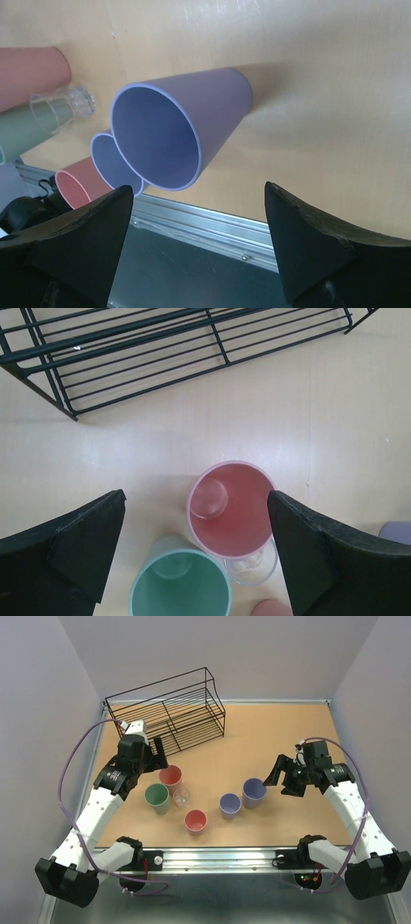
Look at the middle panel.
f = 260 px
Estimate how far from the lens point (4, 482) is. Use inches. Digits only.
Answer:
12
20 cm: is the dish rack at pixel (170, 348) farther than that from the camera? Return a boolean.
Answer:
True
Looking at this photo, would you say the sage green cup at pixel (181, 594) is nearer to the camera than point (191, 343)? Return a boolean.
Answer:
True
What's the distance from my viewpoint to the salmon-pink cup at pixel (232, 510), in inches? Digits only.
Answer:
13
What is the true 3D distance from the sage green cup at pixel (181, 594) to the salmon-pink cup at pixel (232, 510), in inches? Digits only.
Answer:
5
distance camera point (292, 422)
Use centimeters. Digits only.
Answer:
38
